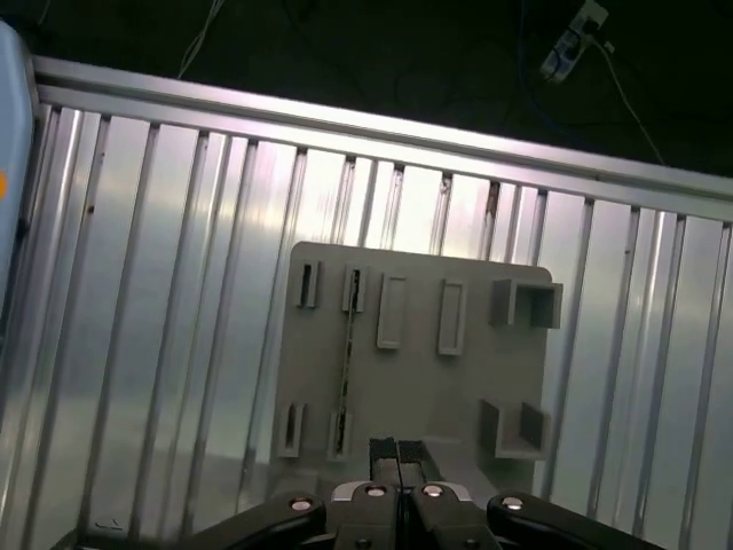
The spot at (328,94) is at a depth of 1.178 m.
Going straight from the grey fixture plate at (459,390) to the spot at (646,26) covers 1.359 m.
As for the spot at (646,26) and the spot at (102,159), the farther away is the spot at (646,26).
